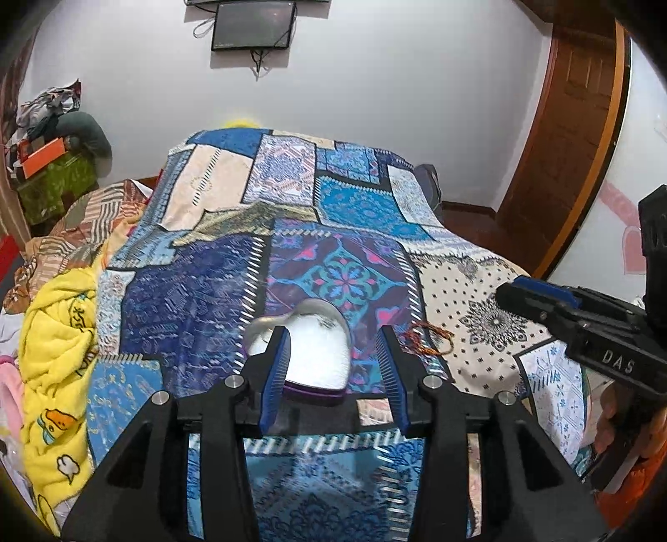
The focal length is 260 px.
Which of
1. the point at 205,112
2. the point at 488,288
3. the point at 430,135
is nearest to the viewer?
the point at 488,288

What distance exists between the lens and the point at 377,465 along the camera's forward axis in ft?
0.53

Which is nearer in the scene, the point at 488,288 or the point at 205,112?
the point at 488,288

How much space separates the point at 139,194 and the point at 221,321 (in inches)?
31.76

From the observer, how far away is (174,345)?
0.22 m

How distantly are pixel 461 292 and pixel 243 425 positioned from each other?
0.36 metres

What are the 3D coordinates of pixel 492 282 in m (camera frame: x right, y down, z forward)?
(0.252, 0.022, 0.353)

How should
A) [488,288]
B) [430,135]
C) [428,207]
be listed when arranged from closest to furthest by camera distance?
[488,288] → [428,207] → [430,135]

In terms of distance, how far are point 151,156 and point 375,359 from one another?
1.63 meters

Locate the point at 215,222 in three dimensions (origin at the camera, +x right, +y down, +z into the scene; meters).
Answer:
(-0.228, -0.089, 0.449)

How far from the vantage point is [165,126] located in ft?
3.44

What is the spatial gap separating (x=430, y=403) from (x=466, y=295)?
12.91 inches

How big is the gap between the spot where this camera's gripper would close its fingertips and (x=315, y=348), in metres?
0.10

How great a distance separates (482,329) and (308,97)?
4.547ft

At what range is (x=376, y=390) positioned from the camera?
0.746 ft

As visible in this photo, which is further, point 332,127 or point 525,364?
point 332,127

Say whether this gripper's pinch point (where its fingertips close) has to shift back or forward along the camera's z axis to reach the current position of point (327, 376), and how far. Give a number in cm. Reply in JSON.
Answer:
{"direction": "forward", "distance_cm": 6.7}

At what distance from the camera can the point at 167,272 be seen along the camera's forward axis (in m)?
0.29

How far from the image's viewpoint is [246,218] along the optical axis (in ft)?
1.42

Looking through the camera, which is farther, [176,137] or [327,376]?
[176,137]

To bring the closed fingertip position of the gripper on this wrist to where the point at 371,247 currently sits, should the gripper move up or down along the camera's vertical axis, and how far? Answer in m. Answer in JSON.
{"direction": "up", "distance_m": 0.067}

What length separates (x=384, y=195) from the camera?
0.69 metres

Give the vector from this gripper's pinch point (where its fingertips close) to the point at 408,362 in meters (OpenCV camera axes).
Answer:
(0.028, 0.000, -0.042)

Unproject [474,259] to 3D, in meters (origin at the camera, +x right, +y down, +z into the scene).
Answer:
(0.248, -0.016, 0.406)

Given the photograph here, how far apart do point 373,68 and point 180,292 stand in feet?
4.86

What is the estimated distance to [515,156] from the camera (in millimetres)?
1615

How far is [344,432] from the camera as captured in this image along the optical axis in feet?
0.60
